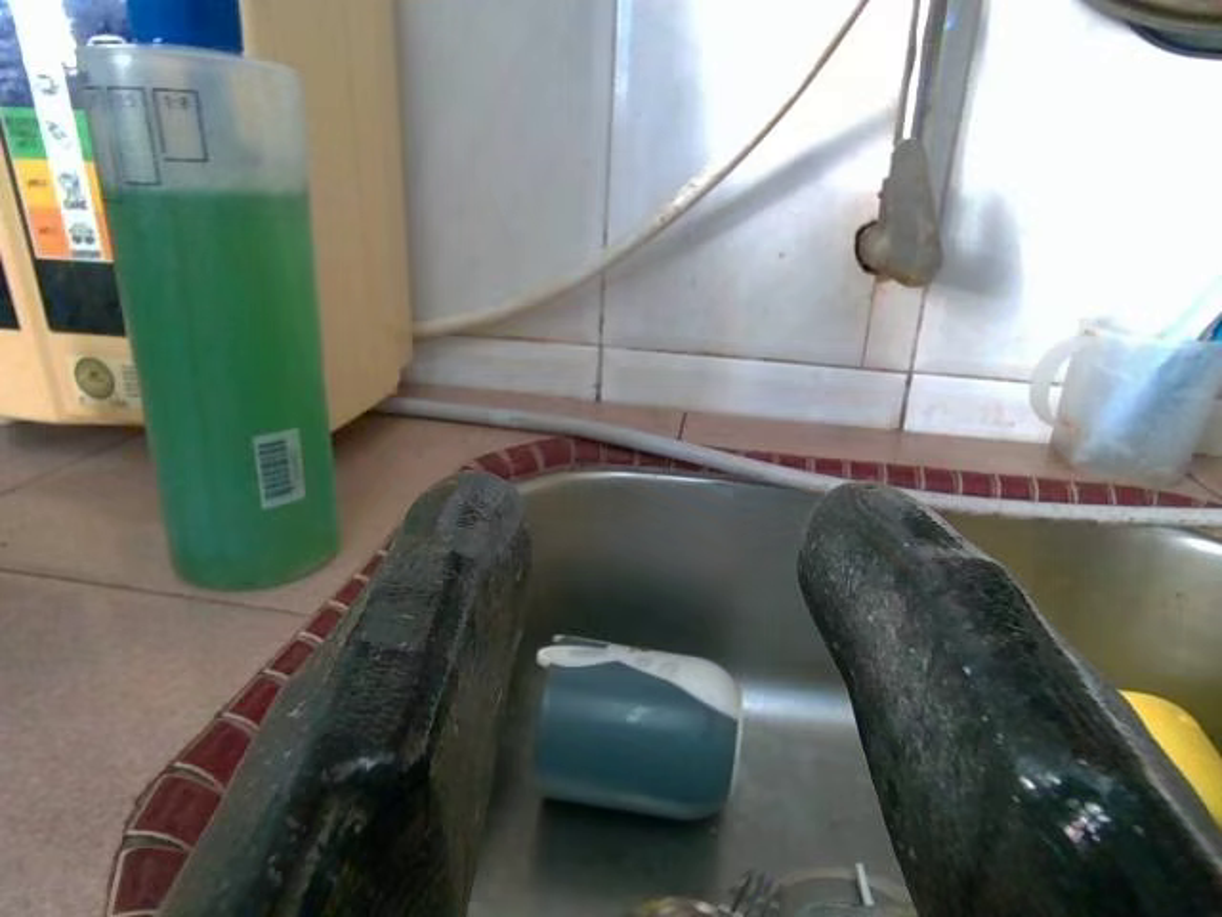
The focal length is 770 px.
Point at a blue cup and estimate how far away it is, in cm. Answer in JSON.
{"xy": [634, 730], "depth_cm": 35.4}
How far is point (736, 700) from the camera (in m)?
0.370
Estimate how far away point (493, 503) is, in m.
0.093
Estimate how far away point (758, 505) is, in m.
0.411
